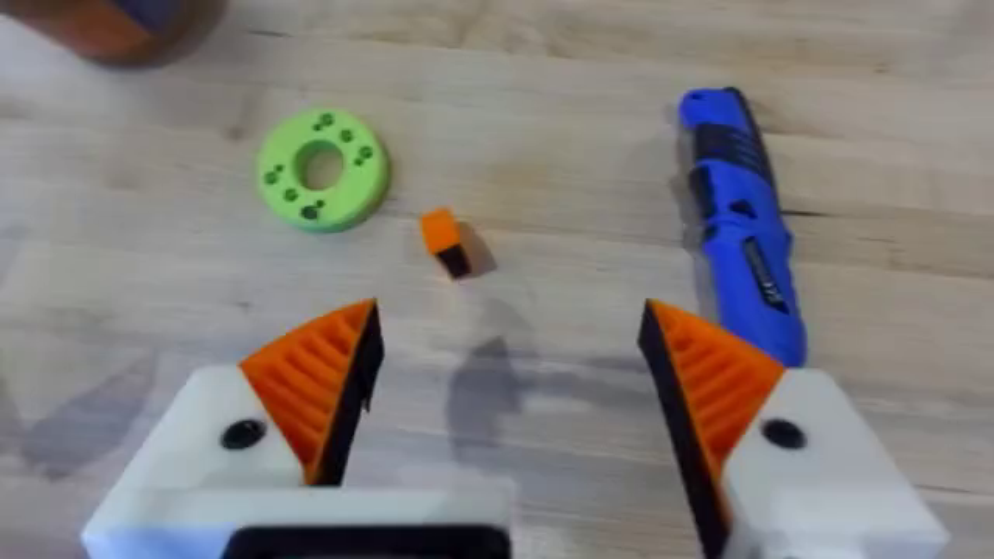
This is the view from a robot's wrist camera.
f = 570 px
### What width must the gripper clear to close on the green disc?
Around 9.2 cm

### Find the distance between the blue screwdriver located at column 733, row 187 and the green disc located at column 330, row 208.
Around 27.1 cm

